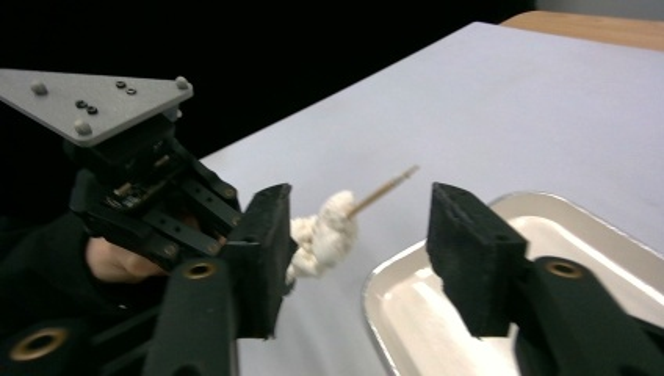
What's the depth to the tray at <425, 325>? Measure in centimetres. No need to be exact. Maybe 21 centimetres.
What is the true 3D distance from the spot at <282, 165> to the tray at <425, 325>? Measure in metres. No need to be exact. I get 0.26 metres.
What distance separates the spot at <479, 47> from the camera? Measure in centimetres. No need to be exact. Approximately 46 centimetres.
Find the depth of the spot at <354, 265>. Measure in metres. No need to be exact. It's 0.26 metres away.
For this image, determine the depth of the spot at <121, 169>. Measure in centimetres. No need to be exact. The camera is 20 centimetres from the spot at <121, 169>.
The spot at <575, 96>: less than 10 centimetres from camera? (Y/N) N
